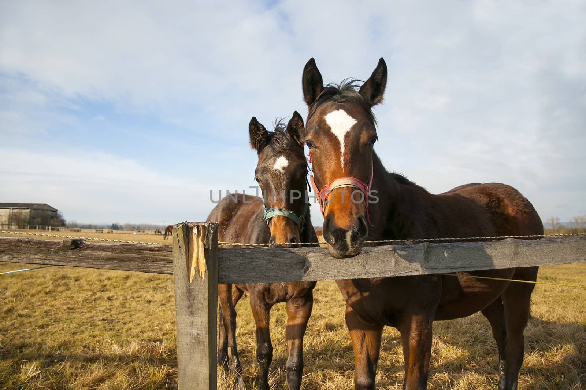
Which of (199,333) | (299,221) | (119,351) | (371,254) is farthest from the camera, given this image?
(119,351)

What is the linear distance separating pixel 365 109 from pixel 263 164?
4.65 feet

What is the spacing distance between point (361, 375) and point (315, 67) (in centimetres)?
263

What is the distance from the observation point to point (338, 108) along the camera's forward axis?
2.35 meters

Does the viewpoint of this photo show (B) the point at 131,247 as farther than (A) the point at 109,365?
No

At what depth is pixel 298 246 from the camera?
326 centimetres

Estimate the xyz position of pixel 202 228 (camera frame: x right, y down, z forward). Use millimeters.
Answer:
(-459, 167, 1619)

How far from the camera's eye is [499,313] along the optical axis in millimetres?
4312

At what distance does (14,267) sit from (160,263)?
15144 millimetres

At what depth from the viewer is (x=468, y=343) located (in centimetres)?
479

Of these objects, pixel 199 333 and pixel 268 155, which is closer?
pixel 199 333

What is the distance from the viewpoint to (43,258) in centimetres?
199

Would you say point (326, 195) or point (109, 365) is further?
point (109, 365)

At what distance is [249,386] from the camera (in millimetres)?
3840

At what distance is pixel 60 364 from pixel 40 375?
1.42 ft

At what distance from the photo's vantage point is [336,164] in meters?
2.12

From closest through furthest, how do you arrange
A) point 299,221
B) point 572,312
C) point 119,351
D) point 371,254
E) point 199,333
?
point 199,333, point 371,254, point 299,221, point 119,351, point 572,312

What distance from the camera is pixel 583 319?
18.3 ft

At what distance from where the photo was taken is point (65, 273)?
1029 cm

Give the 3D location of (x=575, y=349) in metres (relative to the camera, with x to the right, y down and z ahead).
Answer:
(3.80, 2.08, 4.29)

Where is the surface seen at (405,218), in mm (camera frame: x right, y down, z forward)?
(929, 190, 2621)

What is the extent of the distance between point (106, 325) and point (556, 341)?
7277 mm

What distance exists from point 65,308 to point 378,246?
7331 millimetres
